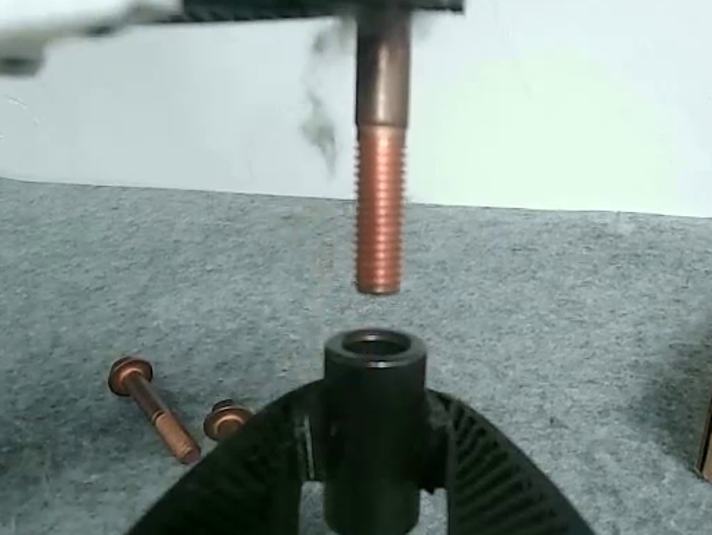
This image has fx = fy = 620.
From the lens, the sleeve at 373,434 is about 0.112m away.
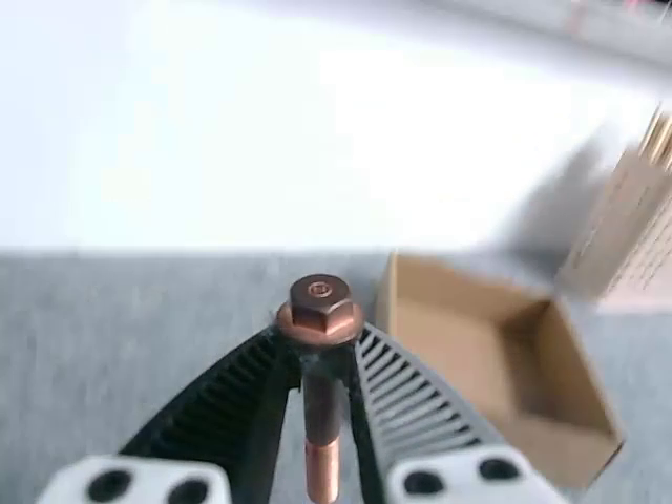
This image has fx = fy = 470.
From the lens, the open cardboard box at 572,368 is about 0.357m away.
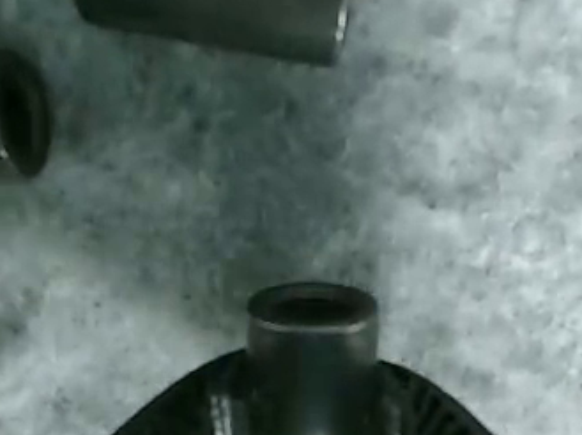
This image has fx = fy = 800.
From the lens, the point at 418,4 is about 0.112m away.
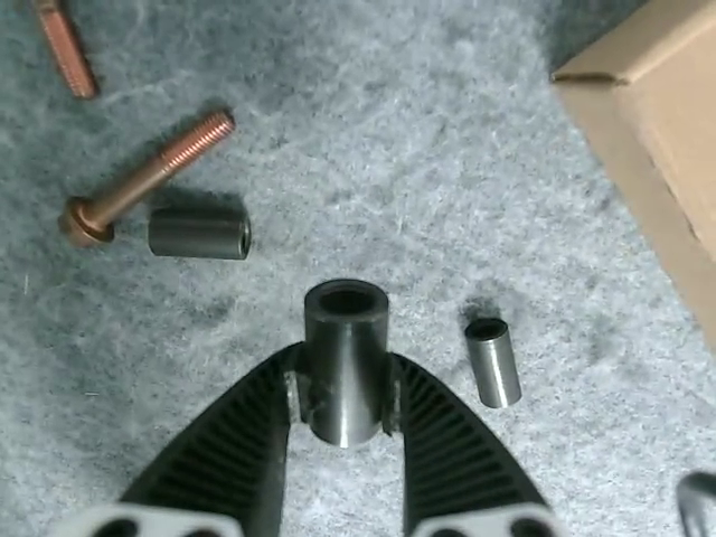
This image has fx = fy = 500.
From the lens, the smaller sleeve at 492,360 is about 0.201m away.
